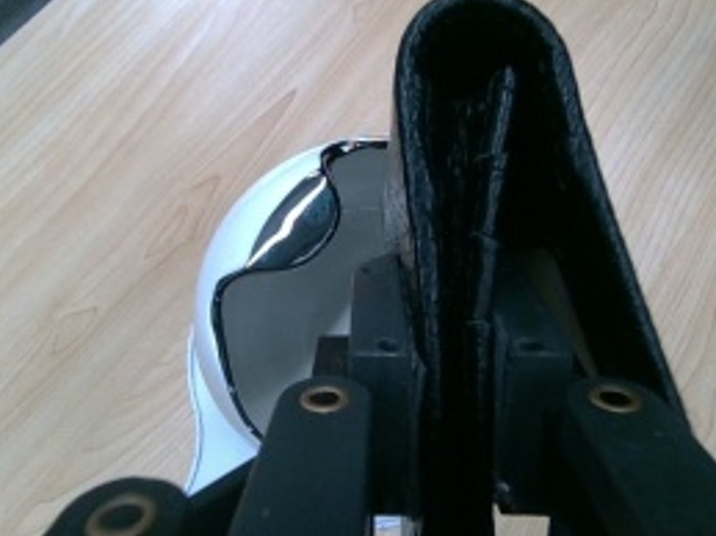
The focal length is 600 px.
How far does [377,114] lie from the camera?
355mm

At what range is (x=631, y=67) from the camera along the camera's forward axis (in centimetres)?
35.3

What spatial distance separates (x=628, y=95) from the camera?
1.135 ft

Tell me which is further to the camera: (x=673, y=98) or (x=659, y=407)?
(x=673, y=98)

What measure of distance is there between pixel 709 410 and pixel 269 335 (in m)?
0.215

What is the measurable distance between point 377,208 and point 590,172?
0.395 ft

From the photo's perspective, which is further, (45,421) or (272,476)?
(45,421)

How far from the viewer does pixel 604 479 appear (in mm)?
60

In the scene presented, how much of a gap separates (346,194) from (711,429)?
0.209 metres

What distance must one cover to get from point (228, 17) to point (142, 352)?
8.75 inches

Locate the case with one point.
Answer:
(493, 120)

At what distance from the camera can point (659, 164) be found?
12.93 inches

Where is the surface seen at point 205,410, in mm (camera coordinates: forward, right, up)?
(287, -72, -68)

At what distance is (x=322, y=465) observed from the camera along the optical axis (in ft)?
0.202

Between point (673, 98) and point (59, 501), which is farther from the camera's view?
point (673, 98)

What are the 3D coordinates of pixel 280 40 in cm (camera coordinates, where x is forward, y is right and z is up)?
(38.2, -4.9, 14.5)

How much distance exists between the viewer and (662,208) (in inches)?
12.54

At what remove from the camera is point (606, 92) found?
0.348 metres
